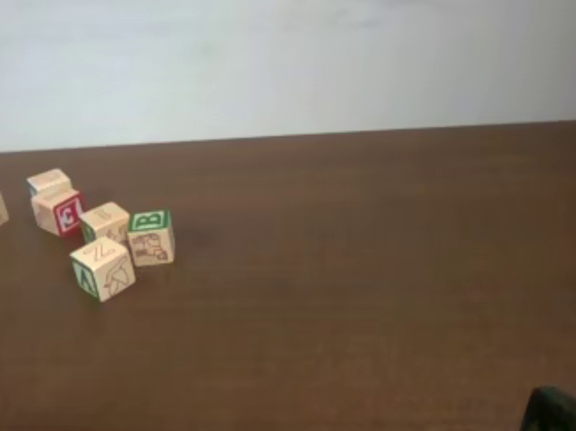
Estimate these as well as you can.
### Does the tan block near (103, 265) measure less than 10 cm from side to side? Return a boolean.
True

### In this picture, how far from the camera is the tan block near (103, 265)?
391 mm

